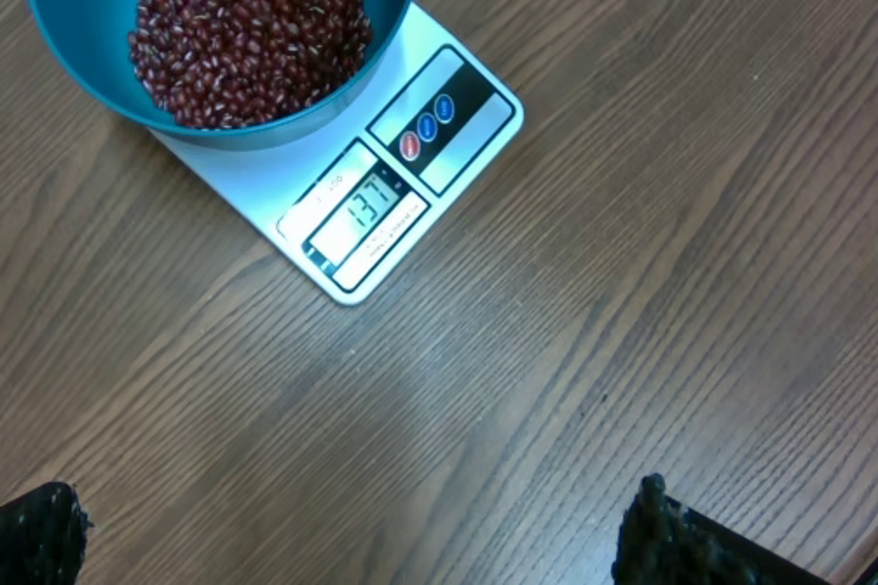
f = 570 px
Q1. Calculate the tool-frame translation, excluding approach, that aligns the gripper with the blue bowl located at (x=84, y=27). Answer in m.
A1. Aligning the claw with the blue bowl located at (x=84, y=27) in the gripper's frame takes 0.128 m to the left and 0.078 m up.

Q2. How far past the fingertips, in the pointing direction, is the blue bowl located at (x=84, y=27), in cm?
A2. 22.2 cm.

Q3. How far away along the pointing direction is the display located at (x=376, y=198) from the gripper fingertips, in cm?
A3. Close to 23.8 cm.

